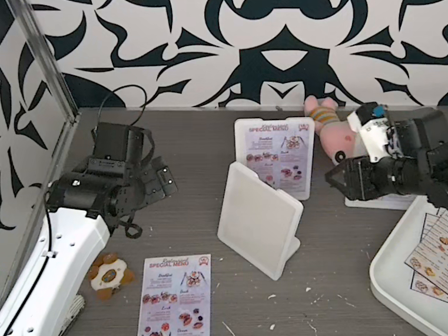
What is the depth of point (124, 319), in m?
0.874
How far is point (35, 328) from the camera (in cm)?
42.3
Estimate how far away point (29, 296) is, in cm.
44.1
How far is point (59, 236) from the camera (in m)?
0.486
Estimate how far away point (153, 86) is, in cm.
120.5
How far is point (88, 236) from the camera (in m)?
0.493
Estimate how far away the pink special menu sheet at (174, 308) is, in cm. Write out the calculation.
Physical span ≈ 14.3 cm
Edge pixels: (138, 308), (210, 308)
Apparent span = 210 − 138 = 72 px
Focal length ≈ 450 px
Distance from the camera = focal length × physical span ÷ apparent span = 450 × 14.3 ÷ 72 = 89.4 cm
